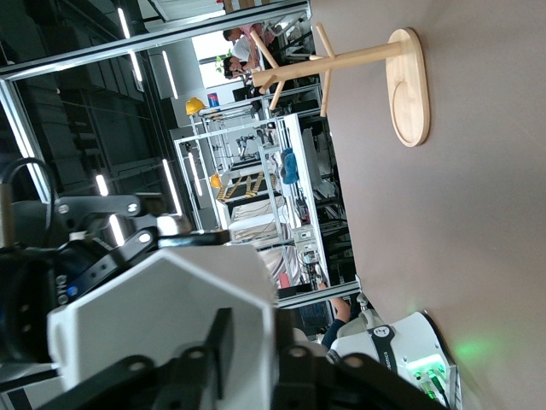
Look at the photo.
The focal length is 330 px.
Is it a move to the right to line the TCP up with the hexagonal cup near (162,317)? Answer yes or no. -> No
